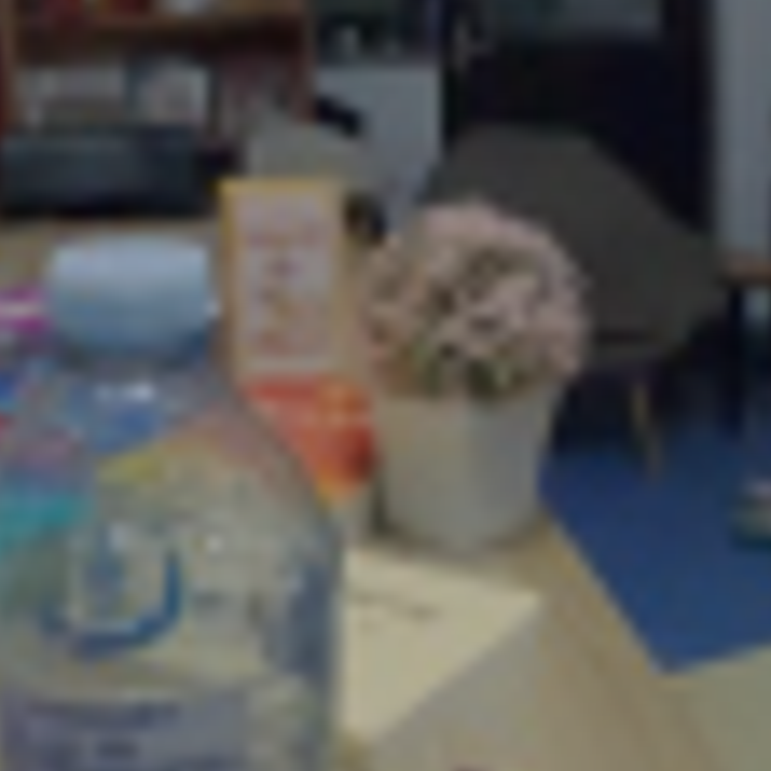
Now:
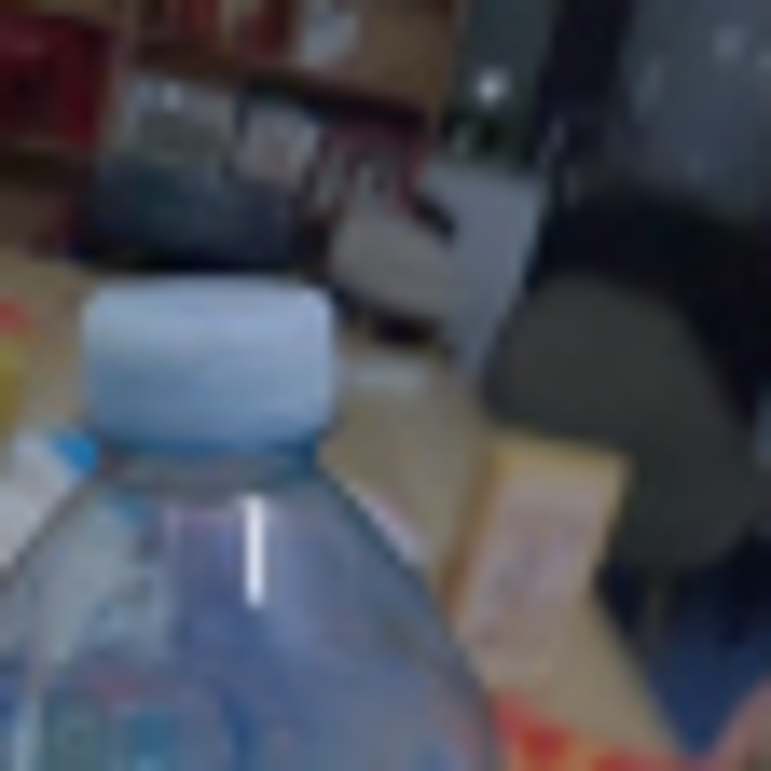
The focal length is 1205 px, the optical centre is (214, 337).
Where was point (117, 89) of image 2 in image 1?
[13, 87]
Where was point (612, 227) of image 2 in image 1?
[506, 76]
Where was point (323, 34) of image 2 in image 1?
out of view
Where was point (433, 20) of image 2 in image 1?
out of view
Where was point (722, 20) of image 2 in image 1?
out of view
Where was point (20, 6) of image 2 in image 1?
out of view
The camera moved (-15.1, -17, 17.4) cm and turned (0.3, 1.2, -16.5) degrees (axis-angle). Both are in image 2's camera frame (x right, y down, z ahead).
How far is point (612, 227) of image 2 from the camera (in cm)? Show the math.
Same point in image 1: (506, 76)
Lens distortion: too large to triangulate
Depth ≈ 338.6 cm
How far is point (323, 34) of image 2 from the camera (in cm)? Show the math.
Same point in image 1: out of view, so can't triangulate
Depth ≈ 311.2 cm
